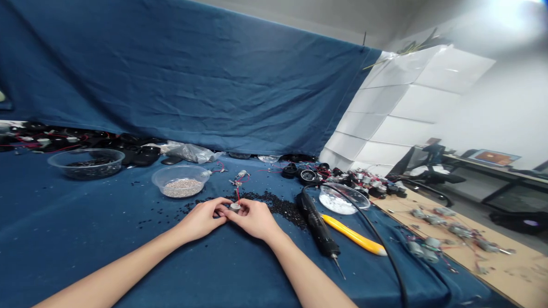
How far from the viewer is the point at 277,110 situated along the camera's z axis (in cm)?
64.5

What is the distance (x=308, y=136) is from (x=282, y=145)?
144 millimetres

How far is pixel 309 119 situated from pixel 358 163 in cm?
33.2

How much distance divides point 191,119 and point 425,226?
36.35 inches

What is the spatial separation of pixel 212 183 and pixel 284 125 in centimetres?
45.4

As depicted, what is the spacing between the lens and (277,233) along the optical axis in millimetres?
273

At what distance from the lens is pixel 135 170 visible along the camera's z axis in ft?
1.345

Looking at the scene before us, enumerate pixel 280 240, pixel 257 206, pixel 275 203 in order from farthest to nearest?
pixel 275 203 > pixel 257 206 > pixel 280 240

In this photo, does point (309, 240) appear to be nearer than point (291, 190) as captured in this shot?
Yes

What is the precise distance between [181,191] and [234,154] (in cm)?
36.4

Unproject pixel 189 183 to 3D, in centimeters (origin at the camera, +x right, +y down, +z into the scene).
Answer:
(-25.5, 11.7, 40.7)

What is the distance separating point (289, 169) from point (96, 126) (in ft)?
2.623

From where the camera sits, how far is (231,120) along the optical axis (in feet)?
2.055

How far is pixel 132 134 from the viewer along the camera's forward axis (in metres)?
0.544

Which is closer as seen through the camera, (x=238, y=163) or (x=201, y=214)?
(x=201, y=214)

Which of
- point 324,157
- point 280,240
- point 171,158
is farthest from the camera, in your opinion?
point 324,157

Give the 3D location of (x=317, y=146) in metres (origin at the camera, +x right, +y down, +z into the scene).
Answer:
(0.218, -0.048, 0.796)

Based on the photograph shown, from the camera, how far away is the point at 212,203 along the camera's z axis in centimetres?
29.2

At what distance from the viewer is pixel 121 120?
50.6 cm

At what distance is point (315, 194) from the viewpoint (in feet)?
1.752

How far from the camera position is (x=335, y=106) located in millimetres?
703

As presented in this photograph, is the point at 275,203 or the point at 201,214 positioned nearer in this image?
the point at 201,214

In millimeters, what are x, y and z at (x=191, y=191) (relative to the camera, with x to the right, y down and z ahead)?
(-224, 136, 368)
